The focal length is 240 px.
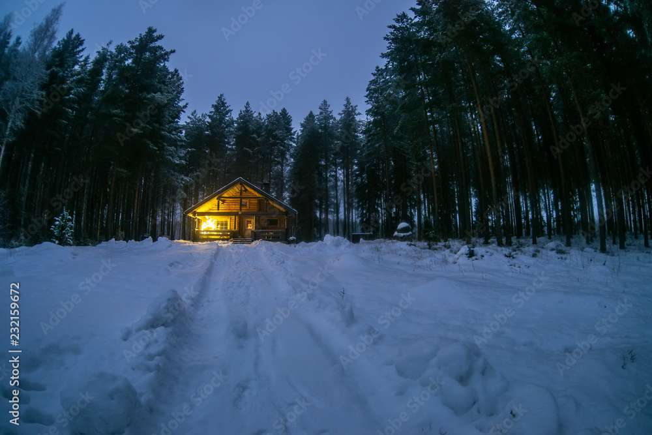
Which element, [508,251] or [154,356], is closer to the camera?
[154,356]

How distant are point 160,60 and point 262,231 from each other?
1547 centimetres

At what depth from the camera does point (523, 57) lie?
1438cm

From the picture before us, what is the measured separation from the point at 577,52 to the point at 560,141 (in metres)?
4.12

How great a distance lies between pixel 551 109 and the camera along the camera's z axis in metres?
12.4

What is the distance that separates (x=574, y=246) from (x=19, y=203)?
3475 cm

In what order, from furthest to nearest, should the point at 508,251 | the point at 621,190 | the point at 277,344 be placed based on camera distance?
the point at 621,190 → the point at 508,251 → the point at 277,344

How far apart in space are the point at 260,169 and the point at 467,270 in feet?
104

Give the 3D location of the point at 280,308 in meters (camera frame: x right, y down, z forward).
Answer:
(-0.77, 1.52, 3.98)

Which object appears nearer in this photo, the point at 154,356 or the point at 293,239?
the point at 154,356

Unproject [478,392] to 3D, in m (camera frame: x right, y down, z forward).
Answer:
(1.26, 1.44, 1.95)

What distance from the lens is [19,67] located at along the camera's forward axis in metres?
13.6

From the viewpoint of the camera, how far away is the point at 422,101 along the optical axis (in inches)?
605

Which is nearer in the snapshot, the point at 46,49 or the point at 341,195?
the point at 46,49

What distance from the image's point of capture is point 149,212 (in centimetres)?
2702

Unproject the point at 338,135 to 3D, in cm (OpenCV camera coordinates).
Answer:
(165, -1069, 3081)

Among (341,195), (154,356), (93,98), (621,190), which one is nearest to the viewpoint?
(154,356)

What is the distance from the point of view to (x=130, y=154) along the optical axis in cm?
1761

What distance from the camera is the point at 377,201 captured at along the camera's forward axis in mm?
29453

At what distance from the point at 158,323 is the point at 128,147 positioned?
20.2m

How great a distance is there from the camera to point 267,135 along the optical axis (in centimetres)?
3284

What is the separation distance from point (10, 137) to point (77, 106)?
27.5 feet

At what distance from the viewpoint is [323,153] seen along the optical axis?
3070 centimetres
